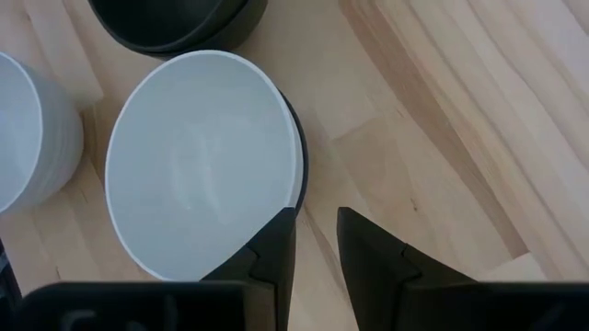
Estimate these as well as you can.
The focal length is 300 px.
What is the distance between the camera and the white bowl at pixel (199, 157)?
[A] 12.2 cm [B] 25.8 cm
B
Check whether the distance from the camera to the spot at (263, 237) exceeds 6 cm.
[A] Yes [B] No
A
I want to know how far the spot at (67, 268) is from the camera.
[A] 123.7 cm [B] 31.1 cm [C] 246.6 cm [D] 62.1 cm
B
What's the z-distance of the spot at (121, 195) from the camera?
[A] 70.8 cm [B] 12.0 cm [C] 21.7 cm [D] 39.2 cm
C
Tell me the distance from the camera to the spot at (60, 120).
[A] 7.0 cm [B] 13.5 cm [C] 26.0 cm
C
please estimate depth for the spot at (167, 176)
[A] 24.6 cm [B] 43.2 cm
A
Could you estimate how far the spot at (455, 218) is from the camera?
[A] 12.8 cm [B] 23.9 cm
B
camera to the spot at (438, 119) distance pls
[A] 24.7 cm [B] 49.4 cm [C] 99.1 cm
A
